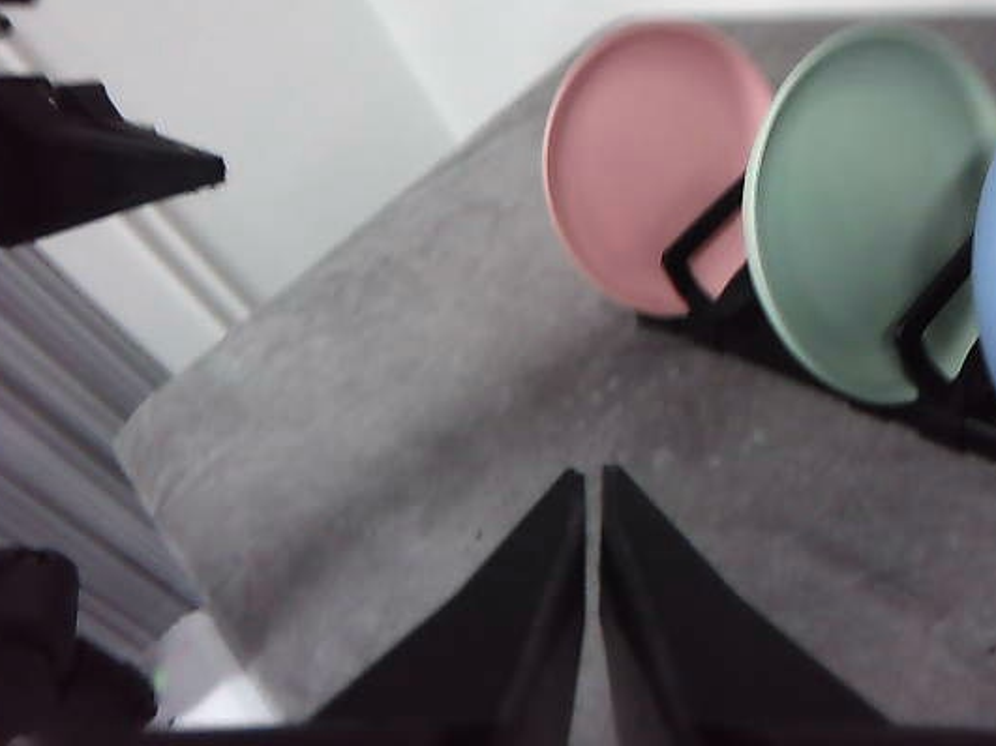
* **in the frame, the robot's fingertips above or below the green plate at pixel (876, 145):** below
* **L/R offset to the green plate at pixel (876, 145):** 15.5 cm right
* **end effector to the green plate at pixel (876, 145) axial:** 35.1 cm
